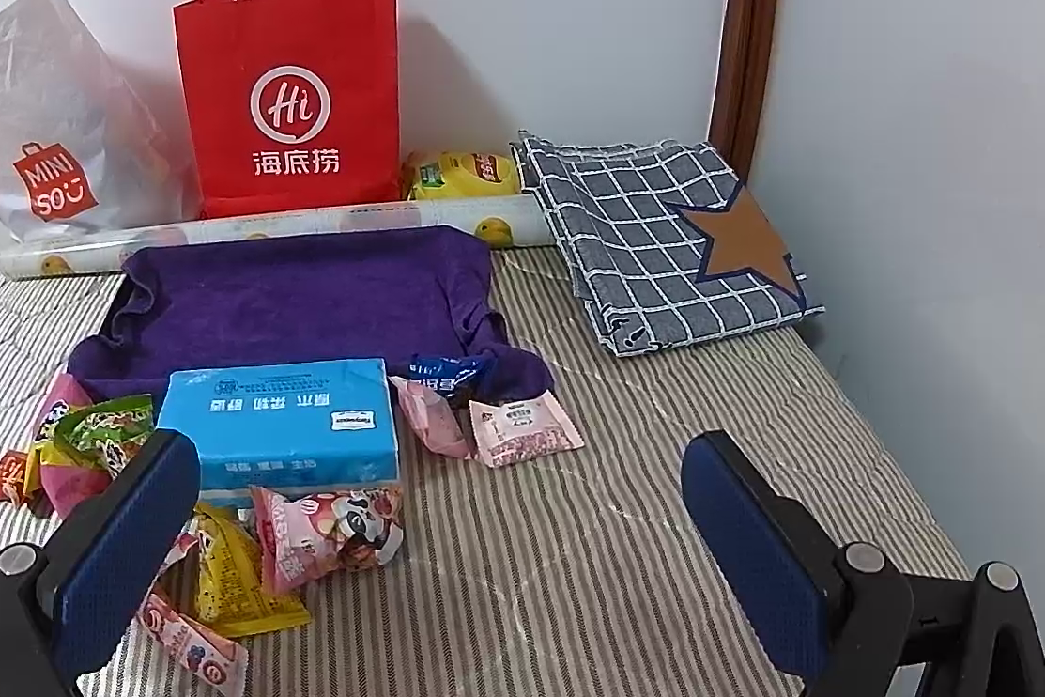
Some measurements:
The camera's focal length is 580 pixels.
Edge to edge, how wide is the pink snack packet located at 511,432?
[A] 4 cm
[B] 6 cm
[A]
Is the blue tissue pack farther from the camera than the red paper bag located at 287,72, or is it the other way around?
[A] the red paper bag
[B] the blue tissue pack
[A]
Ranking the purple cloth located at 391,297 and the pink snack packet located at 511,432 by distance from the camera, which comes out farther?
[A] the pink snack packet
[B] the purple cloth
[B]
